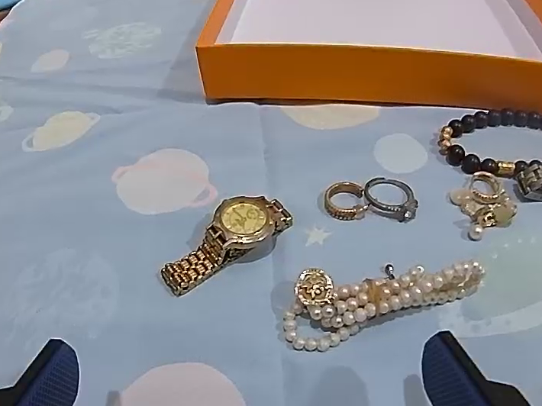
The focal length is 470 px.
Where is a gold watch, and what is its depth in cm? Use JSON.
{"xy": [244, 223], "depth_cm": 17.2}
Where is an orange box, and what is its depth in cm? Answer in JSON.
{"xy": [316, 16], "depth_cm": 29.4}
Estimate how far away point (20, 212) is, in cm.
20.6
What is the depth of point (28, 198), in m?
0.212
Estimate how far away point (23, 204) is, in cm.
20.9
